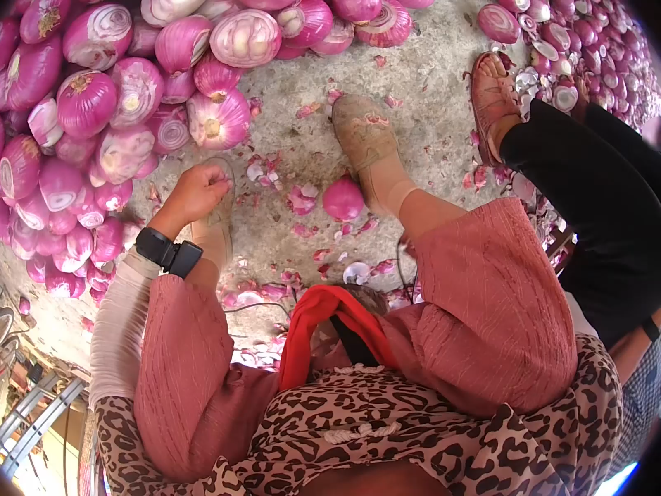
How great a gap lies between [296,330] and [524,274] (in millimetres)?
273

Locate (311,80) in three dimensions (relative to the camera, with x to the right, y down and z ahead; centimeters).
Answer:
(-2.8, -26.7, 34.2)

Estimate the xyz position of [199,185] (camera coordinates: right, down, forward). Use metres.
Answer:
(-0.175, -0.084, 0.301)

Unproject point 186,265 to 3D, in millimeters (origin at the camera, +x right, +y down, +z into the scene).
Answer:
(-188, 24, 293)

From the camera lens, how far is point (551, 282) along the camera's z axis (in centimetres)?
12.9

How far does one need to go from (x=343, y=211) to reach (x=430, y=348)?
300 millimetres

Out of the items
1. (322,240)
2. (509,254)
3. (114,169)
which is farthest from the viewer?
(322,240)

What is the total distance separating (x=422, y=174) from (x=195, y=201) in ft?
1.365

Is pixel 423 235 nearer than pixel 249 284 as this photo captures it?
Yes

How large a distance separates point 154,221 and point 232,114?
180 millimetres

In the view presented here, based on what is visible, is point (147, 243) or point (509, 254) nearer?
point (509, 254)

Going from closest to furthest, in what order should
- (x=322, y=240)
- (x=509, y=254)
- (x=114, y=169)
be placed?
(x=509, y=254) < (x=114, y=169) < (x=322, y=240)

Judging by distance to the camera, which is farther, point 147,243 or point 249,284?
point 249,284

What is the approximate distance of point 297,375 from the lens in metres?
0.299

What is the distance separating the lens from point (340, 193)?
16.28 inches

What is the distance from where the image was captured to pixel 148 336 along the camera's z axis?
18.9cm

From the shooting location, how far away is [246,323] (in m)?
0.681

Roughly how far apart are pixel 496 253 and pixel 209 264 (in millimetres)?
390

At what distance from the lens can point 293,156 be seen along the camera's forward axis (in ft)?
1.370

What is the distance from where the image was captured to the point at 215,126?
29.4 centimetres

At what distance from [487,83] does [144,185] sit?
68.7 cm

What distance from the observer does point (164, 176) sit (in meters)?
0.387

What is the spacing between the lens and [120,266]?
0.759 feet
